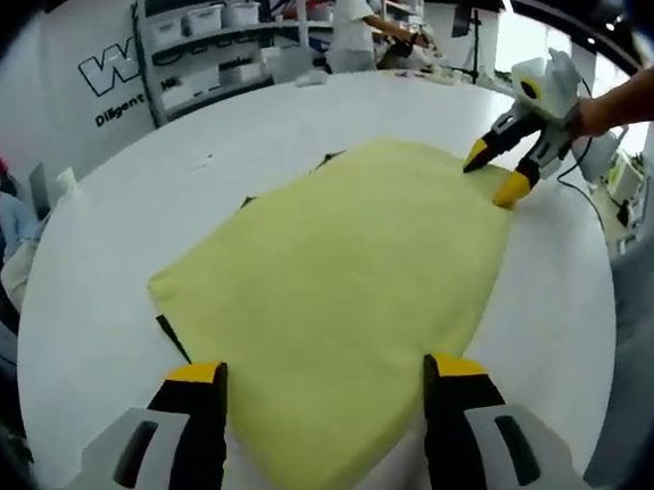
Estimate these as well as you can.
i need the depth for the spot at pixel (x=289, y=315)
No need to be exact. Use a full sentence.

The estimated depth of the spot at pixel (x=289, y=315) from the camera is 14 cm.

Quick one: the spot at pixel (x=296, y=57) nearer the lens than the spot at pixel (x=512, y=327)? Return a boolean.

false

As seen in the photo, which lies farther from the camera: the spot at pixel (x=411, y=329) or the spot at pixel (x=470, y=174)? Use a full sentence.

Depth comparison of the spot at pixel (x=411, y=329) and the spot at pixel (x=470, y=174): the farther is the spot at pixel (x=470, y=174).

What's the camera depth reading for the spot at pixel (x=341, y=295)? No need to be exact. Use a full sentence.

The camera is separated from the spot at pixel (x=341, y=295) by 15 cm.

